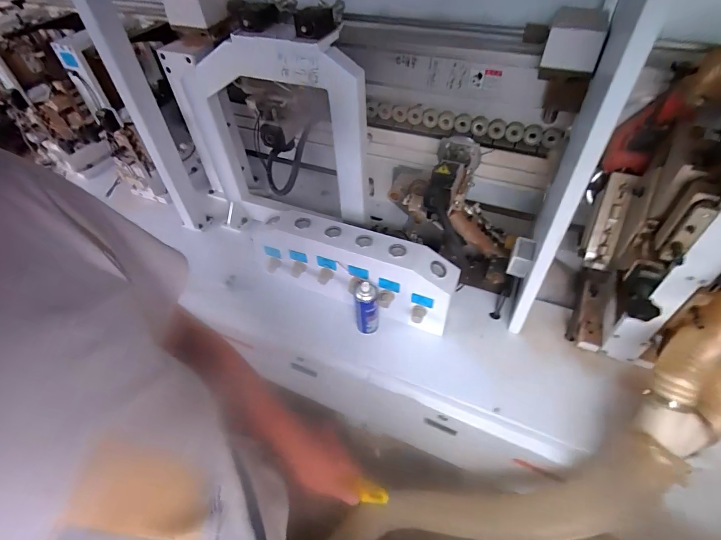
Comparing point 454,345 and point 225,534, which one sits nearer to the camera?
point 225,534

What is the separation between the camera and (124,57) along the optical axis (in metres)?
1.09

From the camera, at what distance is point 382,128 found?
1297 millimetres

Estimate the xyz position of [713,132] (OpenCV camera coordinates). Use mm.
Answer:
(810, -316, 879)

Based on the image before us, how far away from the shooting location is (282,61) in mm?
942

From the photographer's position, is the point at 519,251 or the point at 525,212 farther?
the point at 525,212

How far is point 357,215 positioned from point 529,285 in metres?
0.53

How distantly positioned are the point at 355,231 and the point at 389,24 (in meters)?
0.59

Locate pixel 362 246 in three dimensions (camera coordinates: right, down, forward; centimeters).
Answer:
(0.6, -6.3, 102.1)

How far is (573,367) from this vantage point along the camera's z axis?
1028mm

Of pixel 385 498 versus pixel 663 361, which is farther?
pixel 663 361

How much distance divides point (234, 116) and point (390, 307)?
994 millimetres

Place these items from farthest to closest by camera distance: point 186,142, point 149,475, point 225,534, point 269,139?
point 186,142
point 269,139
point 225,534
point 149,475

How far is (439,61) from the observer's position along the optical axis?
106.8 cm

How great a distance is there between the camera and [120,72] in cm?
110.7

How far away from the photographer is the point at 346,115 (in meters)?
0.99

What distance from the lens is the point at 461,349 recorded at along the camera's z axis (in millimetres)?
1073

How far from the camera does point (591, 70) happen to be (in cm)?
87.0

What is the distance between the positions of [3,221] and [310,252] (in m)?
0.87

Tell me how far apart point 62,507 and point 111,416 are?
0.149 ft

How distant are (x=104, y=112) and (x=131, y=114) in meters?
0.18

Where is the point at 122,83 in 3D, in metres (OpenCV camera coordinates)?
(-0.704, -0.552, 1.133)

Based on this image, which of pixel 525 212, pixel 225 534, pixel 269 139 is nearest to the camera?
pixel 225 534
